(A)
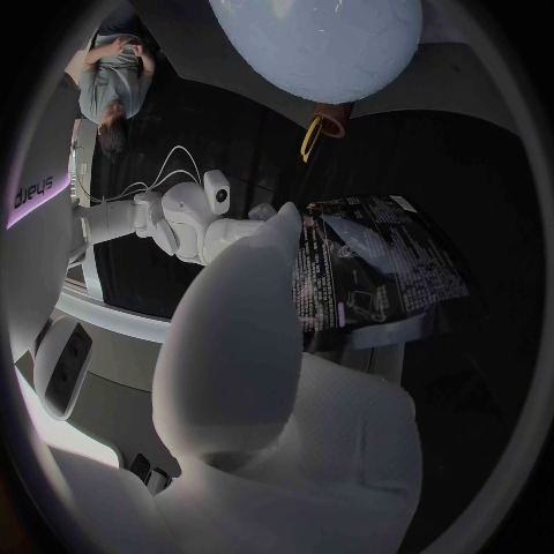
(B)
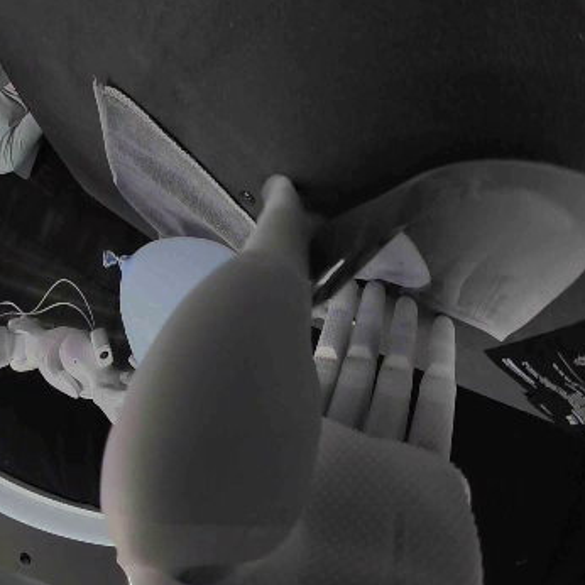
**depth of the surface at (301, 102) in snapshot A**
0.387 m

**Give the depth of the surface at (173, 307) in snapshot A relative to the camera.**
1.365 m

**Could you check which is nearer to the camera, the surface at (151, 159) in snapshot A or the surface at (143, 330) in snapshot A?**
the surface at (151, 159) in snapshot A

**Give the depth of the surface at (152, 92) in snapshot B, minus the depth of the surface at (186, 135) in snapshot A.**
-0.720 m

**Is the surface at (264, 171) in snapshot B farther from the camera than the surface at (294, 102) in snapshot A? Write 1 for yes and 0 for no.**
0

